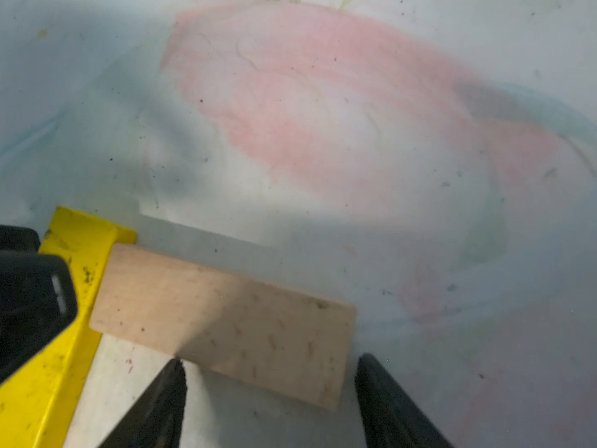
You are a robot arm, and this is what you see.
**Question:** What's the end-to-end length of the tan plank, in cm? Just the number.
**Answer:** 8.9

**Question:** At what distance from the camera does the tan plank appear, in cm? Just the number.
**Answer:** 9.1

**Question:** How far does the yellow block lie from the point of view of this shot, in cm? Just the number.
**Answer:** 9.8

